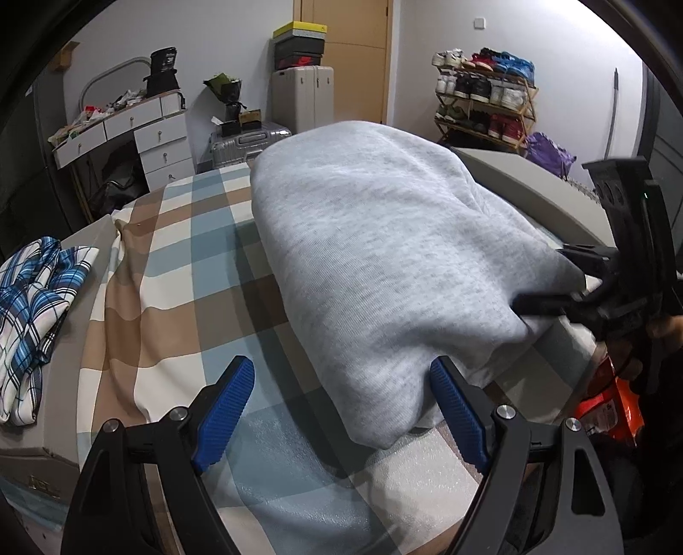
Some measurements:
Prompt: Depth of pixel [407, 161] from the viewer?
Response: Around 222 millimetres

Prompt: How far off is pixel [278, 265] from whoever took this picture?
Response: Around 163 millimetres

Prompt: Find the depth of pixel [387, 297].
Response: Around 122 millimetres

